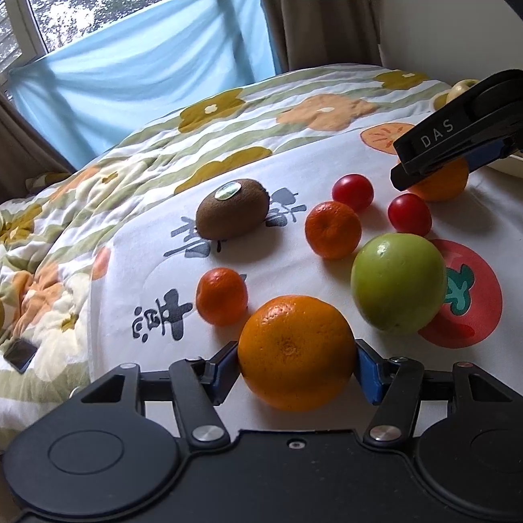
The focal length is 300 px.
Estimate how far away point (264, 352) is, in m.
0.121
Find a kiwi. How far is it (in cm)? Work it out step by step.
Pixel: (236, 207)
Opposite edges: (196, 228), (267, 192)
Apparent size = √((267 − 196)² + (228 − 192)²) = 80 px
Real size ≈ 6.4 cm
Distance = focal length × real size ÷ apparent size = 300 × 6.4 ÷ 80 = 24.0 cm
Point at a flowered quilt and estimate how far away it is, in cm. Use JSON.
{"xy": [44, 248], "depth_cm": 67.7}
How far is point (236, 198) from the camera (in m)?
0.226
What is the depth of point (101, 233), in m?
0.671
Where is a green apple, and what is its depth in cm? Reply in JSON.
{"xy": [399, 284], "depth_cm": 14.0}
